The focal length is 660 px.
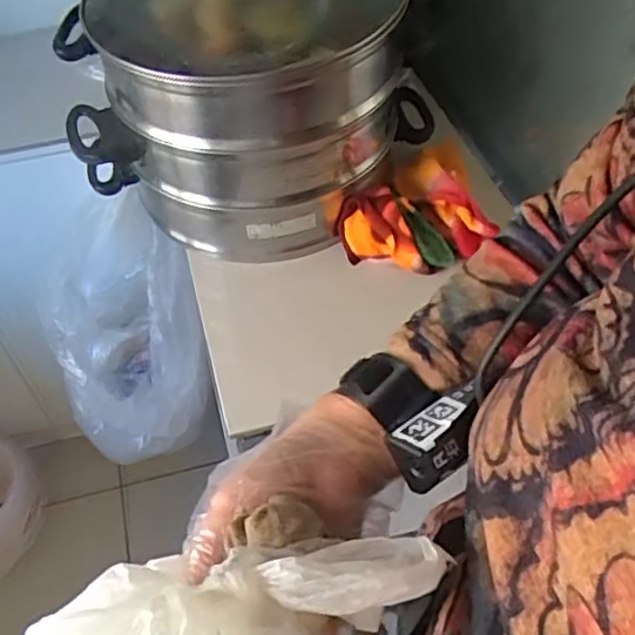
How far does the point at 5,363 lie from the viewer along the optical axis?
1222 millimetres

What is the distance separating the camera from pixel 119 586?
263 millimetres

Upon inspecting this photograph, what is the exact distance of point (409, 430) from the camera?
1.116ft

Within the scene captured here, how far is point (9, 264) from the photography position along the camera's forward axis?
102.4 centimetres

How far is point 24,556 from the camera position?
4.336 ft

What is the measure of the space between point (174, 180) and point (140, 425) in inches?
15.54

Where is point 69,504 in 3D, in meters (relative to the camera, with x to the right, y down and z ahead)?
(-0.532, 0.400, 1.391)

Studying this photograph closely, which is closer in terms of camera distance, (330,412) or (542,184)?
(330,412)

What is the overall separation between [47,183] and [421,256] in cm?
54.8

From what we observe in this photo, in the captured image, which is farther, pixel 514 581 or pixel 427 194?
pixel 427 194

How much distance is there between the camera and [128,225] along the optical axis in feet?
3.25

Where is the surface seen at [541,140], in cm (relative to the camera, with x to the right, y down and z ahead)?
(25.4, -20.3, 77.0)

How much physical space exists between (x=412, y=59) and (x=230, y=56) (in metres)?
0.21

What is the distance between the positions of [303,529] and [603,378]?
0.472ft

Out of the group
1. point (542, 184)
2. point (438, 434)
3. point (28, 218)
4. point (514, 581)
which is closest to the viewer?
point (514, 581)

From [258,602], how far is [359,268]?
1.713 feet

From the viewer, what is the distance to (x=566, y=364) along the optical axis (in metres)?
0.26

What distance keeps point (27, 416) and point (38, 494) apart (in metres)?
0.17

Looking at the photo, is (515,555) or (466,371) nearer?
(515,555)

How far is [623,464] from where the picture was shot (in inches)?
8.85

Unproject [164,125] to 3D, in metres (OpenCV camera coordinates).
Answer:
(-0.142, -0.179, 0.595)

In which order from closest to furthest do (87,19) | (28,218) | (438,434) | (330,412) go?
(438,434), (330,412), (87,19), (28,218)

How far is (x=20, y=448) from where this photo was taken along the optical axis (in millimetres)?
1374
